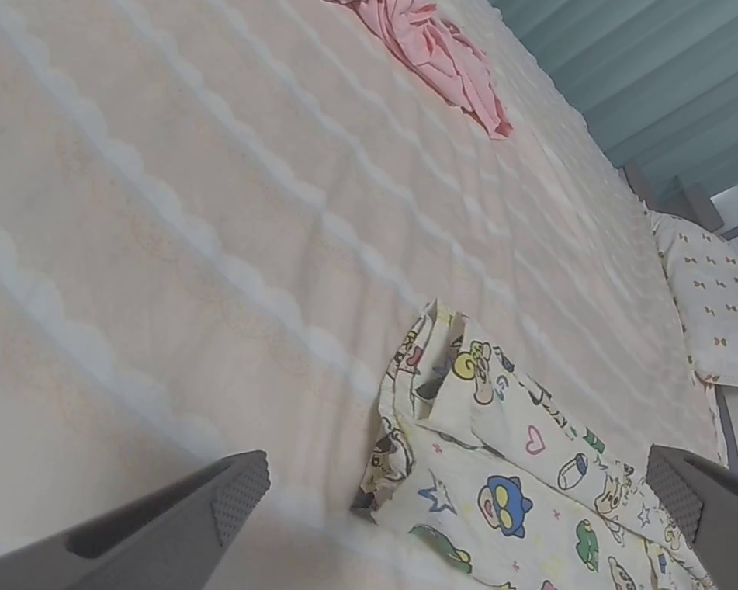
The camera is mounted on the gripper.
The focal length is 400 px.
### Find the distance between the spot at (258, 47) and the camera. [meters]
The spot at (258, 47) sits about 0.280 meters away.

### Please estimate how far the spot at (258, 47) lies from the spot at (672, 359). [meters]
Roughly 0.882 meters.

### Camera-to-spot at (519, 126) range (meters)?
0.580 meters or so.

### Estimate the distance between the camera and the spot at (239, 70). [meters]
Depth: 0.260 meters.

